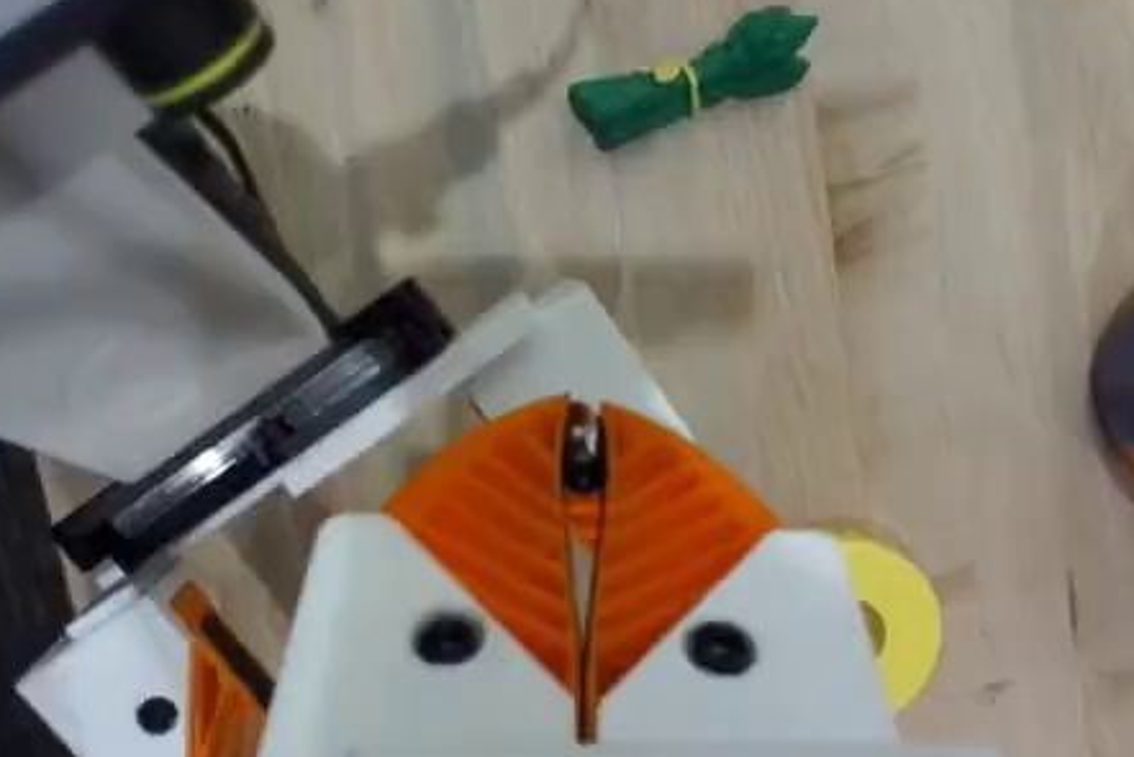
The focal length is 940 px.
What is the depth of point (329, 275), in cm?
40.2
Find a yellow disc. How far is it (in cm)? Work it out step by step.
Position in the image: (888, 583)
Edge pixels: (879, 543), (924, 685)
Span in the image = √((924 − 879)² + (685 − 543)²) = 149 px
Physical span ≈ 6.9 cm
Depth = focal length × physical span / span in the image = 940 × 6.9 / 149 = 43.5 cm
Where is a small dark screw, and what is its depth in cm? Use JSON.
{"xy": [717, 640], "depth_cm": 14.1}
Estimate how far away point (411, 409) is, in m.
0.220
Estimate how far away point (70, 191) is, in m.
0.138
